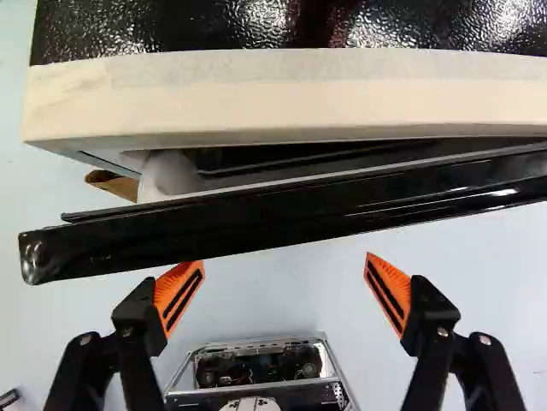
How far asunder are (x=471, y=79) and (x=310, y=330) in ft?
3.216

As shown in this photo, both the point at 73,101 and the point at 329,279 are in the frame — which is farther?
the point at 329,279

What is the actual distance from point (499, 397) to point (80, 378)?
173mm

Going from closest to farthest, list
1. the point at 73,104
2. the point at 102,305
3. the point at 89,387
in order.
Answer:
the point at 89,387
the point at 73,104
the point at 102,305

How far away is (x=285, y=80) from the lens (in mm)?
123

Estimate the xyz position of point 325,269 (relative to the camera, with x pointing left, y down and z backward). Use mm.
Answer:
(-194, 245, -925)

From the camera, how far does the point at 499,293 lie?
94.9cm

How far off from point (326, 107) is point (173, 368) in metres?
1.166

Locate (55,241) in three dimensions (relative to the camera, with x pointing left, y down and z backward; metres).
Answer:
(0.140, 0.016, -0.123)

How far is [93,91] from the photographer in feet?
0.388

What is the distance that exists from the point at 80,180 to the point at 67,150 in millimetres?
1090

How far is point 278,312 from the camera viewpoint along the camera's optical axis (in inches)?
35.75

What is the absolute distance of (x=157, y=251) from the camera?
0.135 m

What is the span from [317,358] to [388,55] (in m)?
0.936

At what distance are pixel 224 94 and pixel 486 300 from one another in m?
1.380

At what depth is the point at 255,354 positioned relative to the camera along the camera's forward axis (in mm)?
817

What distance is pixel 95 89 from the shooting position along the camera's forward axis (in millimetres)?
118

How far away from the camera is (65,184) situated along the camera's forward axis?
89.9 centimetres

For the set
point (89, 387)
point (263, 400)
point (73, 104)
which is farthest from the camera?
point (263, 400)

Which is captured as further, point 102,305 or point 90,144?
point 102,305

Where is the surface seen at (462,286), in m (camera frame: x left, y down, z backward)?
(-0.842, 0.333, -0.944)

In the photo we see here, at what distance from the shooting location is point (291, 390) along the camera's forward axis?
0.583 meters

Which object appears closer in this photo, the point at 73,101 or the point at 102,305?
the point at 73,101
